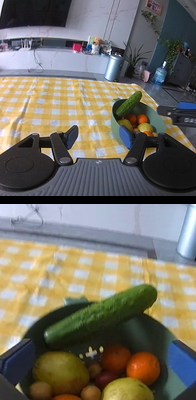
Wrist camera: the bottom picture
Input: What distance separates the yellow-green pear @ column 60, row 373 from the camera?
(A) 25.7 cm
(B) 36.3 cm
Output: A
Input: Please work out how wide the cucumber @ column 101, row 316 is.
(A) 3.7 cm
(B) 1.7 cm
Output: A
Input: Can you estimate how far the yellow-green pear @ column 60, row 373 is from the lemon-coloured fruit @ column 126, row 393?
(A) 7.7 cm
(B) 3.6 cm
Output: A
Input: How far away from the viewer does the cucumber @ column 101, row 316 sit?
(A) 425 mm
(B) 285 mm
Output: B
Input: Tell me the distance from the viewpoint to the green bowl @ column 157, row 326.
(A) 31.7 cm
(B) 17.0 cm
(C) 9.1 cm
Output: A
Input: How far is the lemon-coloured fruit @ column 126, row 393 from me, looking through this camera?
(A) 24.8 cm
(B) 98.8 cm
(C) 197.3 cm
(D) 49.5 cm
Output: A
